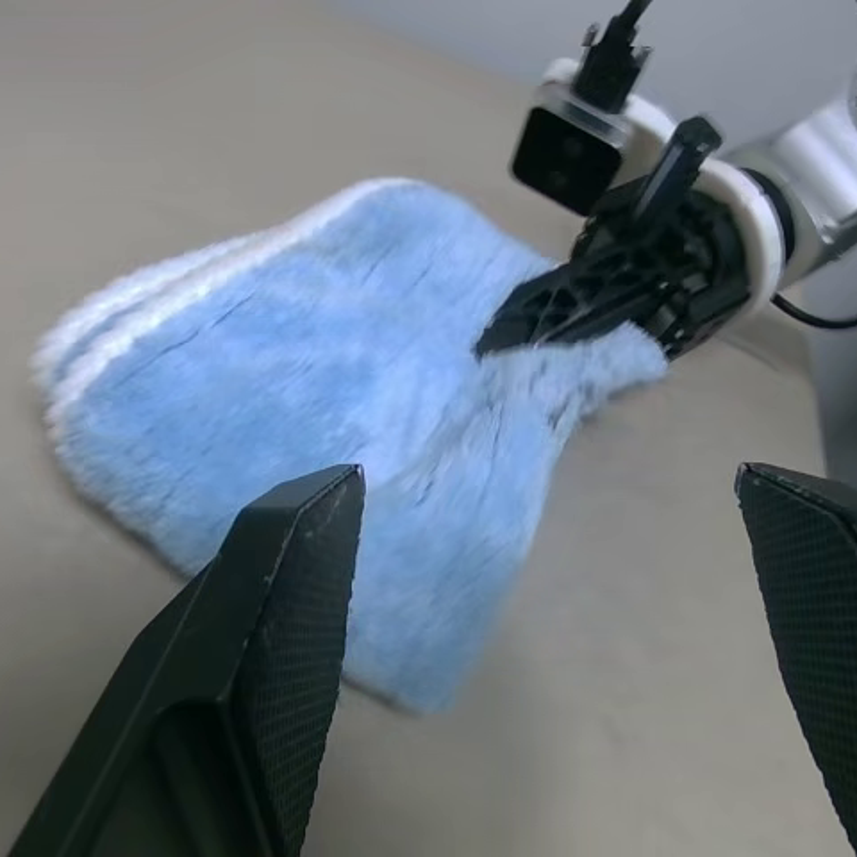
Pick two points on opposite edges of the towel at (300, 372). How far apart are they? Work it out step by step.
Physical span ≈ 13.8 cm
Endpoints: (141, 269), (535, 525)
Span in the image = sqrt((535 - 141)^2 + (525 - 269)^2) = 470 px
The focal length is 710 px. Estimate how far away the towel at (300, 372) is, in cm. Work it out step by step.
Depth = focal length * physical span / span in the image = 710 * 13.8 / 470 = 20.8 cm
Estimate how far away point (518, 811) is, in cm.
15.2
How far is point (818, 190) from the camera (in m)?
0.268
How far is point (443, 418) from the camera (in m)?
0.211
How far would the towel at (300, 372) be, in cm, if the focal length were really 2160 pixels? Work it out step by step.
Depth = focal length * physical span / span in the image = 2160 * 13.8 / 470 = 63.4 cm
